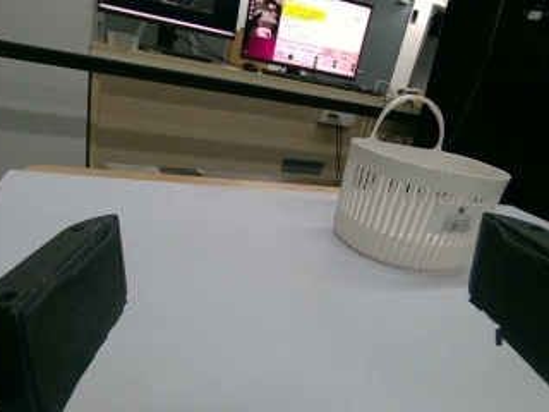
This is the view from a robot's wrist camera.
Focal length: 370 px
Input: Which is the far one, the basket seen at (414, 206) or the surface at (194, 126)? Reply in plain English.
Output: Of the basket seen at (414, 206) and the surface at (194, 126), the more distant from the viewpoint is the surface at (194, 126).
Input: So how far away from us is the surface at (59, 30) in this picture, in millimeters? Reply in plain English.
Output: In camera coordinates, the surface at (59, 30) has a depth of 1163mm.
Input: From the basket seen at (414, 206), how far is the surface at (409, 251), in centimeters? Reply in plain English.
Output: The straight-line distance between the basket seen at (414, 206) and the surface at (409, 251) is 4.5cm.
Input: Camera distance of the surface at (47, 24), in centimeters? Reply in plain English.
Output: The depth of the surface at (47, 24) is 114.7cm.
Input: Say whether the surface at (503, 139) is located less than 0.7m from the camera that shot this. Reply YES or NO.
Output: NO
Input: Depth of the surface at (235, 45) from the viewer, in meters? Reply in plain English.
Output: The camera sees the surface at (235, 45) at a depth of 1.785m.
